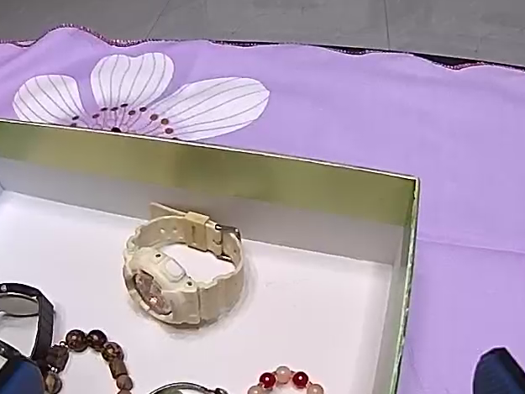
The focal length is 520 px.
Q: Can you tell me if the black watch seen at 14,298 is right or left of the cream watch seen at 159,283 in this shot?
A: Left
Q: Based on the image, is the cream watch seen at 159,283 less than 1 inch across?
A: No
